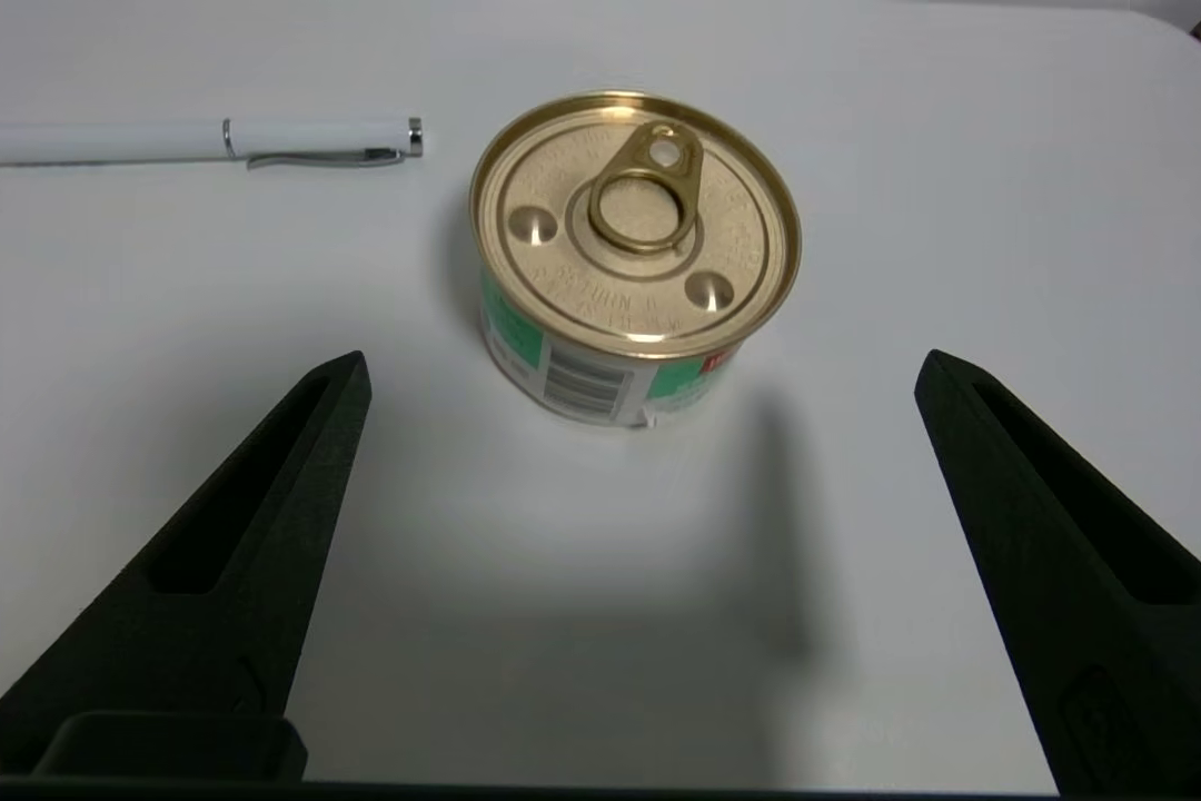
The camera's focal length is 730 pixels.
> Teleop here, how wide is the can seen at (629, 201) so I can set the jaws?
0.068 metres
